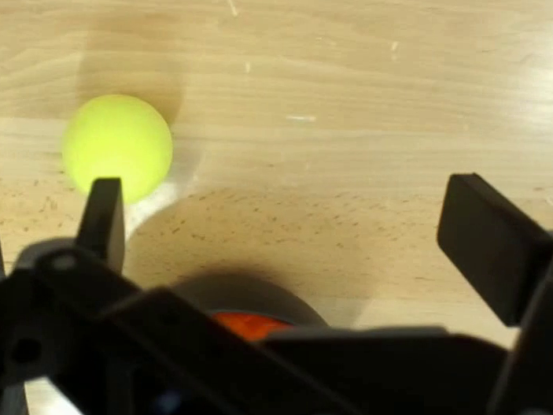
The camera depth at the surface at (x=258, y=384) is 76 mm.
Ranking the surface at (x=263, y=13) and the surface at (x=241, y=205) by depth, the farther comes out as the surface at (x=241, y=205).
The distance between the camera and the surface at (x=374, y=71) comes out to 325 mm.
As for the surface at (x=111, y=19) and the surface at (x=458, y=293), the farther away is the surface at (x=458, y=293).
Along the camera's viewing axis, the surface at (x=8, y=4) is 292 mm out.
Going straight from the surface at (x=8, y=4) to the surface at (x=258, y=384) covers 291 mm.
